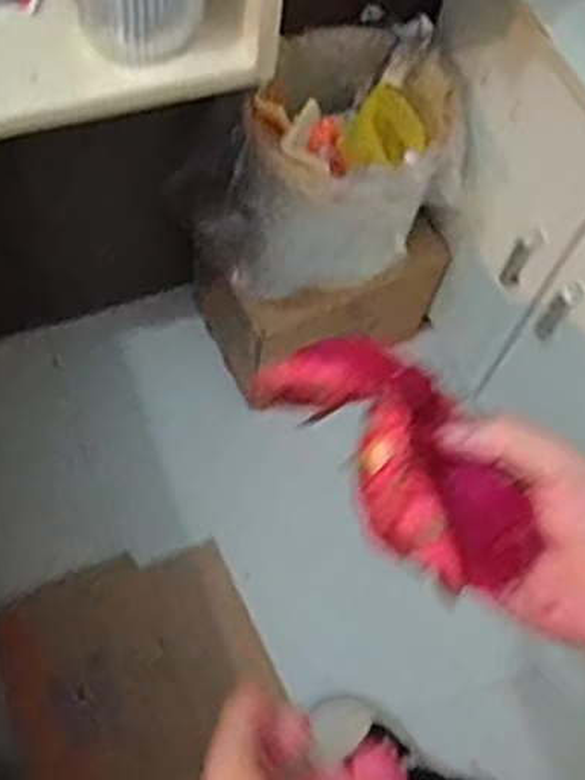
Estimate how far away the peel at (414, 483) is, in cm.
39.7
